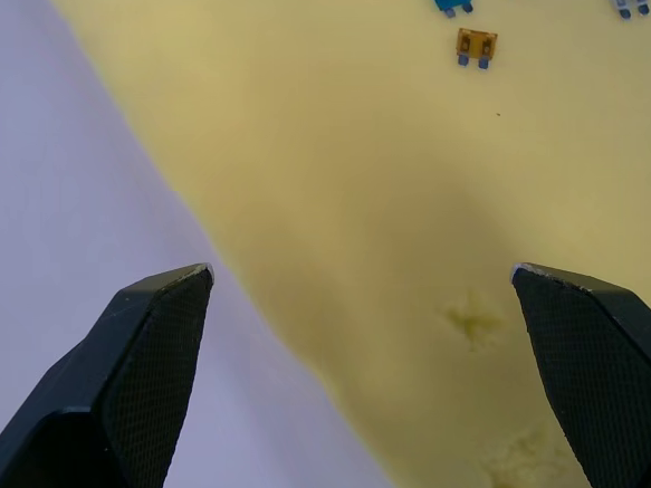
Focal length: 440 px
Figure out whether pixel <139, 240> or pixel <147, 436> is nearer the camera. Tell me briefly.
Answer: It looks like pixel <147, 436> is nearer.
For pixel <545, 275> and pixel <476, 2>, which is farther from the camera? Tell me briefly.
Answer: That's pixel <476, 2>.
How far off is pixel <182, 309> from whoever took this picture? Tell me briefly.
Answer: Looks like 0.082 metres.
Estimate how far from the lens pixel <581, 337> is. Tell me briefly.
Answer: Its depth is about 0.075 metres.
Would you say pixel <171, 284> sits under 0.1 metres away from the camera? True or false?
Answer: True
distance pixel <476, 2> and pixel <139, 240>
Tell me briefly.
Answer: Roughly 0.205 metres.
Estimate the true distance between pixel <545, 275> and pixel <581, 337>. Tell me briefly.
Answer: 0.017 metres
